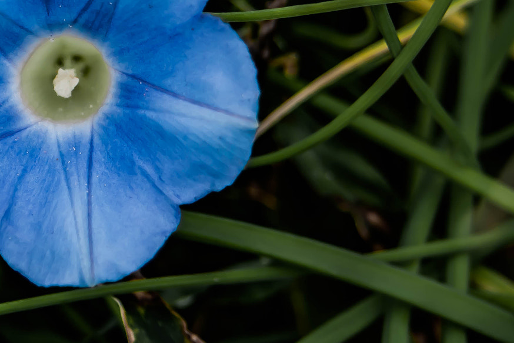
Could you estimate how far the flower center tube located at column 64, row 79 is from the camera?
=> About 12.6cm.
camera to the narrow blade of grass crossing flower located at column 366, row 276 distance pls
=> The depth is 13.3cm.
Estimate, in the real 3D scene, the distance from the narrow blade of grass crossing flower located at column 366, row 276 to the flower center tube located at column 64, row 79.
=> It comes to 5.0cm.
